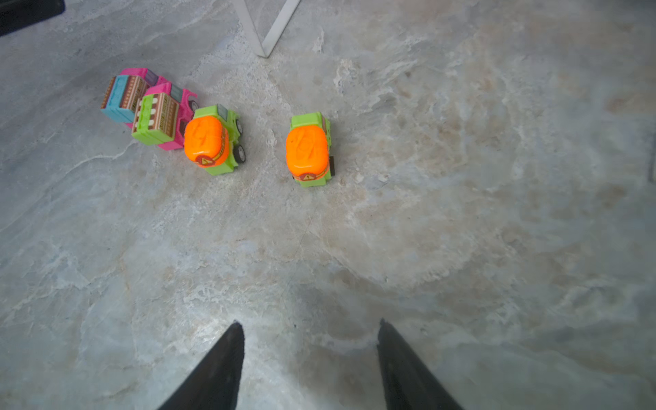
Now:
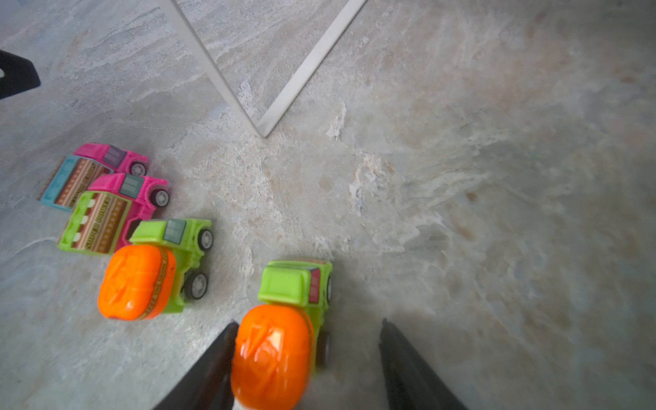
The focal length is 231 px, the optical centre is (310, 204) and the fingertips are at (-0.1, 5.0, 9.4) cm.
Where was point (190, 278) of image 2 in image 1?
[236, 147]
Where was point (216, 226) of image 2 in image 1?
[242, 121]
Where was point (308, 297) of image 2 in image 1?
[322, 125]
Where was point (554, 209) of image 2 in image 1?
[452, 73]
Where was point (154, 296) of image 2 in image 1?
[223, 145]
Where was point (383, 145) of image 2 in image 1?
[352, 52]
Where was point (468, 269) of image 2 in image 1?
[408, 112]
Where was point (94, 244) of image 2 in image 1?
[164, 127]
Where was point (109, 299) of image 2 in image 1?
[196, 145]
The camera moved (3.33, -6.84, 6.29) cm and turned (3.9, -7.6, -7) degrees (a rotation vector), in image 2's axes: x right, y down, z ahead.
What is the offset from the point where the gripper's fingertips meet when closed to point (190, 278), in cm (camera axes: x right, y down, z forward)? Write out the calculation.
Match in image 1: (236, 147)
Lens distortion: small
Corrected for the turn = (236, 147) rotated by (-3.9, 7.6, 7) degrees = (275, 159)
Shift in y = 159 - 278 = -119 px
Pixels from centre = 159 - 204 = -45 px
Depth = (focal length * move down - pixels from centre * move ahead) / shift = (231 * (-6.84) - (-45) * 6.29) / (-119) = (-1580.04 - (-283.05)) / (-119) = -1296.99 / (-119) = 10.9 cm
Right of the camera ≈ -5.6 cm
Down from the camera ≈ 3.3 cm
Offset = (right, down, depth) - fingertips = (-5.6, 3.3, 10.9) - (-0.1, 5.0, 9.4) = (-5.5, -1.7, 1.5) cm
Would the fingertips close on that exact spot? no
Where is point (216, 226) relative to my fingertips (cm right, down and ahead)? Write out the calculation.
Match in image 1: (242, 121)
Lens distortion: small, but non-square pixels can throw off triangulation
Depth by eye ≈ 13.7 cm
Right of the camera = (x - centre x) * depth / focal length = (216 - 310) * 13.7 / 231 = -5.6 cm
Down from the camera = (y - centre y) * depth / focal length = (226 - 204) * 13.7 / 231 = 1.3 cm
Offset = (right, down, depth) - fingertips = (-5.6, 1.3, 13.7) - (-0.1, 5.0, 9.4) = (-5.5, -3.7, 4.3) cm
Would the fingertips close on that exact spot? no
